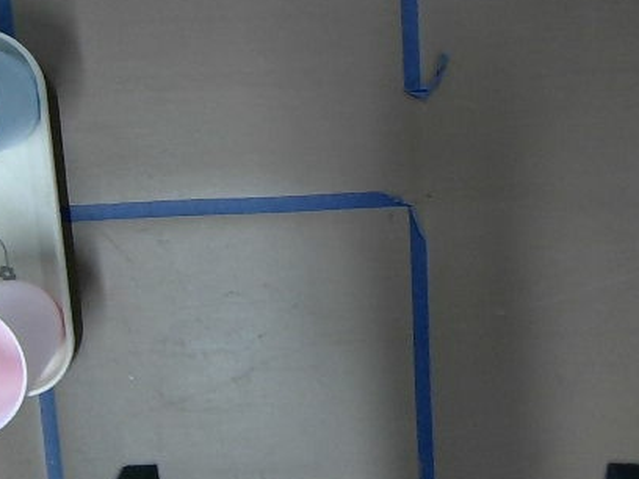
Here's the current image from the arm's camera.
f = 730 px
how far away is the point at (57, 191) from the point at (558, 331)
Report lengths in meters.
0.321 meters.
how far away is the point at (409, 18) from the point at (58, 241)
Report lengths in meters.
0.251 meters.
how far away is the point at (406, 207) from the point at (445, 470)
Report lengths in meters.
0.174 meters.
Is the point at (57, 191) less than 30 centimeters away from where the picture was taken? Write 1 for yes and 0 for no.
0
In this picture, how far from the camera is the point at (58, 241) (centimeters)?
44.5 centimeters.
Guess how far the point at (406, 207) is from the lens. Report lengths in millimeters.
445 millimeters.
